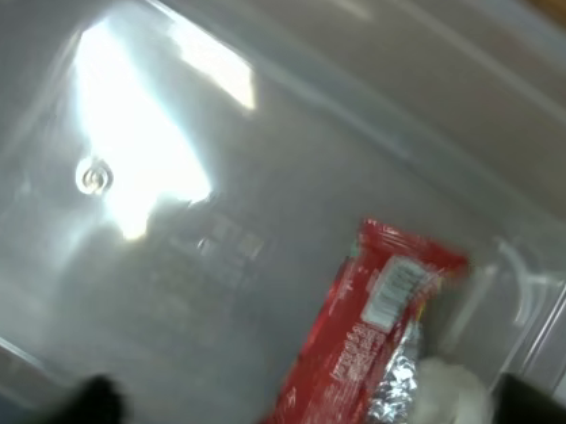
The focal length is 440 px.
[request] am I lined up on the red wrapper to within 19 millimeters
Format: JSON
[reply] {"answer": false}
